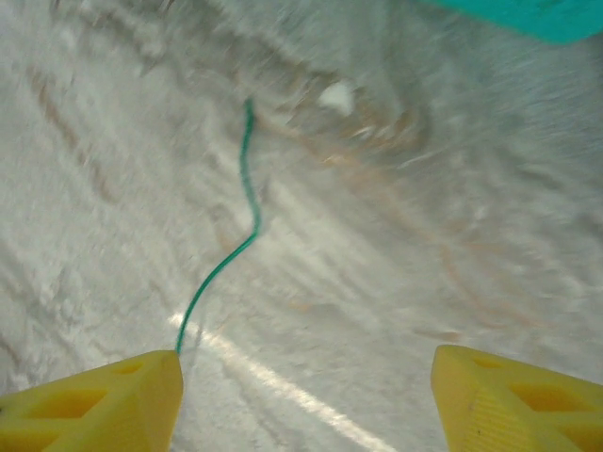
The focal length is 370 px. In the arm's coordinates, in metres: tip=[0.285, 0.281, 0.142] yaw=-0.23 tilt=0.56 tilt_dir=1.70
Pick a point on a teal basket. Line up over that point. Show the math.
Teal basket: pixel (556, 21)
Spot straight below the gripper: (351, 303)
Gap right in the image ≈ 0.099 m
Gap up in the image ≈ 0.132 m
Image right, in the arm's axes = (cos(yaw), sin(yaw)) = (cos(-0.23), sin(-0.23)) = (0.974, -0.228)
Image up, in the arm's axes = (-sin(yaw), cos(yaw)) = (0.228, 0.974)
Move = gap right × image right + gap up × image up = 0.099 × (0.974, -0.228) + 0.132 × (0.228, 0.974) = (0.127, 0.106) m
Goal = tip + move = (0.285, 0.281) + (0.127, 0.106) = (0.412, 0.387) m
Length of the move = √(0.127² + 0.106²) = 0.165 m
Already lined up (within 0.02 m)? 0.165 ≥ 0.02, so no
